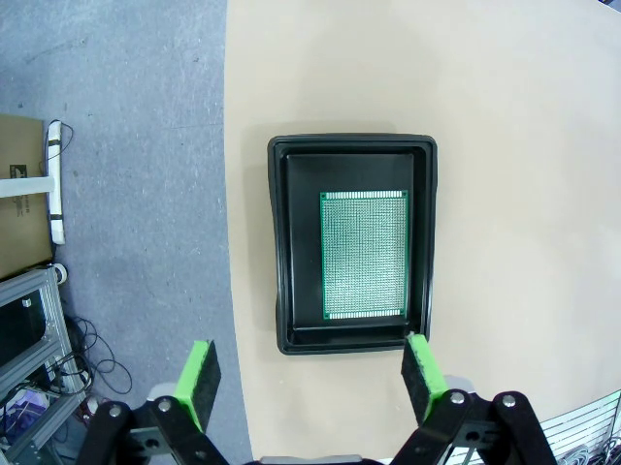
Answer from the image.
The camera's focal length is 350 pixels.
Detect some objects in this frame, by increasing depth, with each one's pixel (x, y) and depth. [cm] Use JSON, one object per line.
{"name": "black plastic tray", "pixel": [300, 167], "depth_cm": 30.0}
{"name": "green perforated circuit board", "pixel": [365, 233], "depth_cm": 31.2}
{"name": "brown cardboard box", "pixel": [24, 236], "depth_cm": 101.9}
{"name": "white power strip", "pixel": [53, 142], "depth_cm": 108.7}
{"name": "aluminum frame", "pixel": [54, 345], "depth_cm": 108.8}
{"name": "black cable", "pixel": [55, 368], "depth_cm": 110.8}
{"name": "black cable", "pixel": [90, 335], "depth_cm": 127.3}

